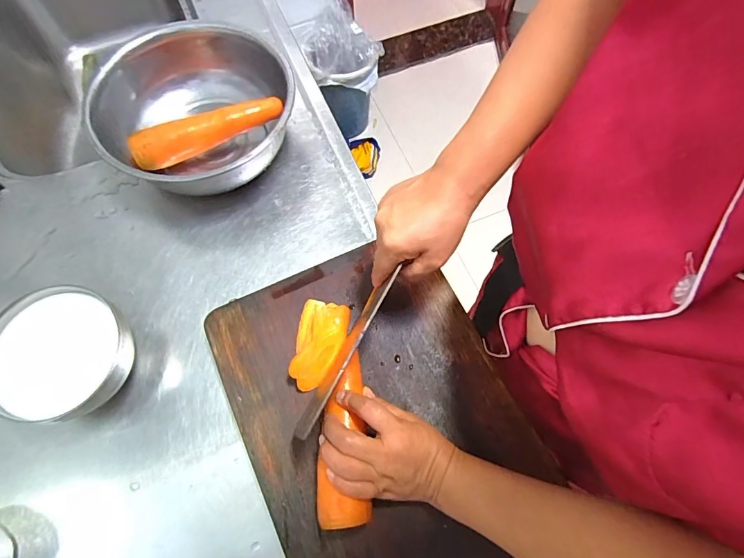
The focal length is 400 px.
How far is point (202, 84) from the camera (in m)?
0.492
